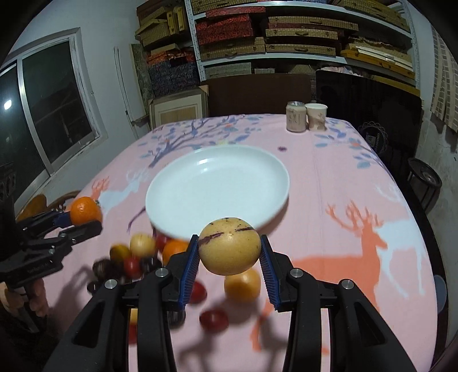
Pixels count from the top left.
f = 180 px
**Question:** Viewing this image upside down (turned, not mirrored), which side of the paper cup is the pale yellow fruit @ (x=229, y=244) on, left or right?
**Answer:** right

**Question:** To put a marker next to the pale yellow fruit @ (x=229, y=244) on the side farthest from the paper cup, should it go on the right or left of the pale yellow fruit @ (x=229, y=244) in the photo?
**Answer:** left

**Question:** A time-of-flight sensor at the camera times light round trips. Which gives the longer round trip: the paper cup or the pale yellow fruit @ (x=229, y=244)?
**Answer:** the paper cup

